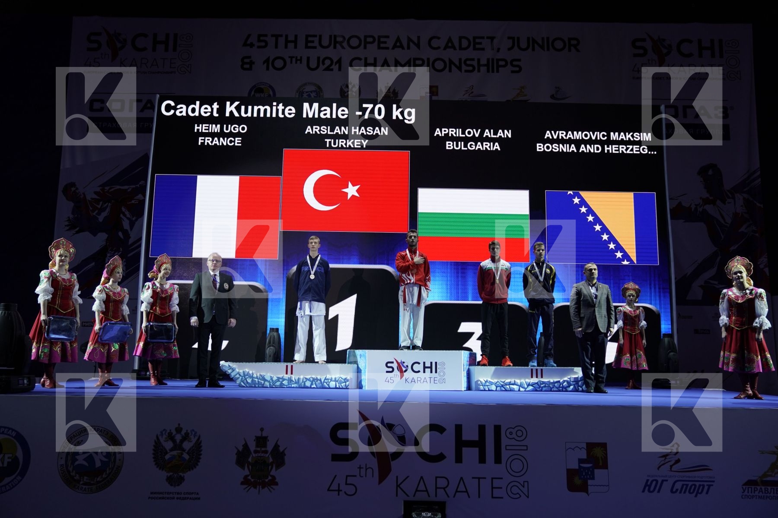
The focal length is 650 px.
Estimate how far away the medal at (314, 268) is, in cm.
899.7
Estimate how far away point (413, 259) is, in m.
9.001
